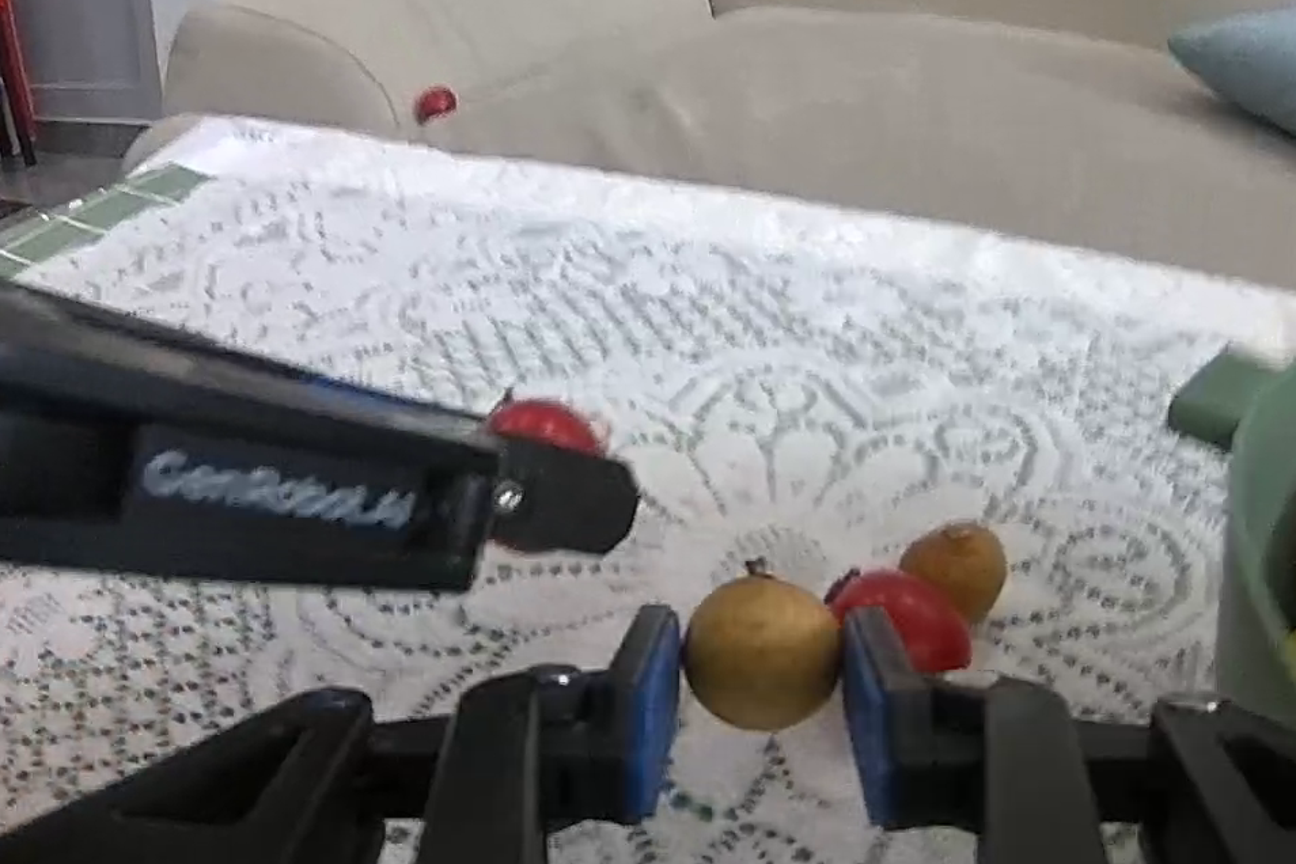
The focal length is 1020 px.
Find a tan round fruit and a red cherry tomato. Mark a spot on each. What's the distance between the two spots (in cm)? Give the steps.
Tan round fruit: at (758, 636), depth ≈ 12.9 cm
Red cherry tomato: at (939, 629), depth ≈ 21.1 cm
Gap across the image ≈ 4.3 cm
Depth gap = 21.1 - 12.9 = 8.2 cm
Total distance = √(gap across the image² + depth gap²) = √(4.3² + 8.2²) = 9.3 cm
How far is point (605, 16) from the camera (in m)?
1.012
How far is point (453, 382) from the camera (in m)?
0.350
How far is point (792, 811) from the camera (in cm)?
19.7
